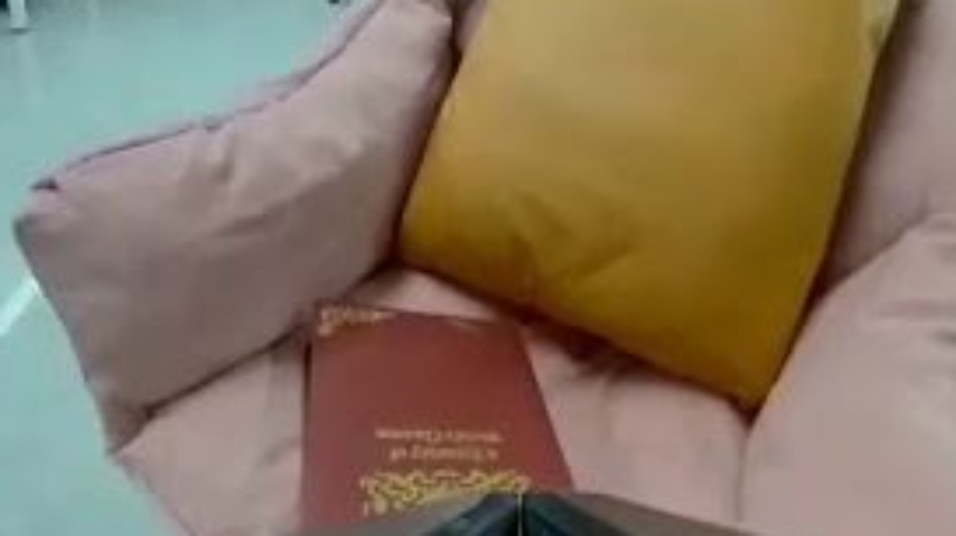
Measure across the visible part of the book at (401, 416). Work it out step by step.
Physical size ≈ 16.4 cm
Opposite edges: (306, 416), (548, 416)
Size in pixels = 548 − 306 = 242 px
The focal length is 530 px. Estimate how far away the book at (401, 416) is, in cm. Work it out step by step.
Depth = focal length × physical size / size in pixels = 530 × 16.4 / 242 = 35.9 cm
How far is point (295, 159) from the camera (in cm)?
35.8
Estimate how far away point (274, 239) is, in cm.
34.2
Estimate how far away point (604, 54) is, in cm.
41.6
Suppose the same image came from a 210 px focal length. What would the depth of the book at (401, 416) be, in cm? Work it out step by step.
Depth = focal length × physical size / size in pixels = 210 × 16.4 / 242 = 14.2 cm
